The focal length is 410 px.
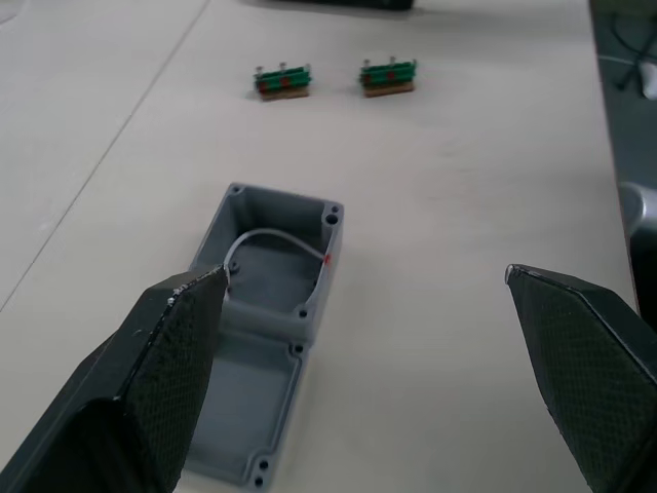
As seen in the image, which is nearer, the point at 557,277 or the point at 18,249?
the point at 557,277

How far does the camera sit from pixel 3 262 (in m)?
0.264

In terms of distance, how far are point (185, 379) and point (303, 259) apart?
0.596 ft

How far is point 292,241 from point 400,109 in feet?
0.507

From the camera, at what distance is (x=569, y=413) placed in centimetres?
7.6

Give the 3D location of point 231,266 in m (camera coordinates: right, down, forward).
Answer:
(-0.060, 0.014, 0.249)

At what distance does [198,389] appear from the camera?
8.1cm

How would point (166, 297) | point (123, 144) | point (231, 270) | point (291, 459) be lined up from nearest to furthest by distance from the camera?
1. point (166, 297)
2. point (291, 459)
3. point (231, 270)
4. point (123, 144)

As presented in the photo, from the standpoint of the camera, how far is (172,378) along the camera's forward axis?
0.068m

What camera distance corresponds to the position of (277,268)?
0.249 m

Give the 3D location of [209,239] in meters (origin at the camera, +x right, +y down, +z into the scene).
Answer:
(-0.066, -0.002, 0.224)

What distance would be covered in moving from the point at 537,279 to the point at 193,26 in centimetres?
42.0

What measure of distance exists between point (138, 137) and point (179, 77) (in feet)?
0.247

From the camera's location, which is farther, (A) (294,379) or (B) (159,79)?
(B) (159,79)

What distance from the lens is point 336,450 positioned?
0.642 ft

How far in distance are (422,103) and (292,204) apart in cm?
16.5

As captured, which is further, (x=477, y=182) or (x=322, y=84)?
(x=322, y=84)

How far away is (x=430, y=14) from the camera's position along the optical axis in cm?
39.7

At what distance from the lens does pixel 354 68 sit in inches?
14.06

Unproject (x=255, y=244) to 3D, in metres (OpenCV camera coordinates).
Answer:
(-0.047, 0.000, 0.258)

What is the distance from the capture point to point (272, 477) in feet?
0.624

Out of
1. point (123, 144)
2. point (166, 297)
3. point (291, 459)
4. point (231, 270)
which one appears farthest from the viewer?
point (123, 144)

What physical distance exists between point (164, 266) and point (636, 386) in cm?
24.8
